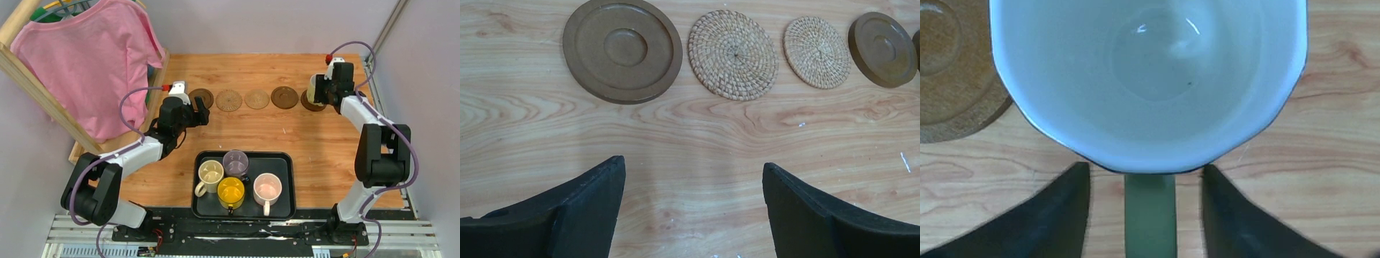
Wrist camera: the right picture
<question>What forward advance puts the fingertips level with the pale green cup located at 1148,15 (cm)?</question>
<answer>2.3 cm</answer>
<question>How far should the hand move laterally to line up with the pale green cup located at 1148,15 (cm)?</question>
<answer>right by 0.2 cm</answer>
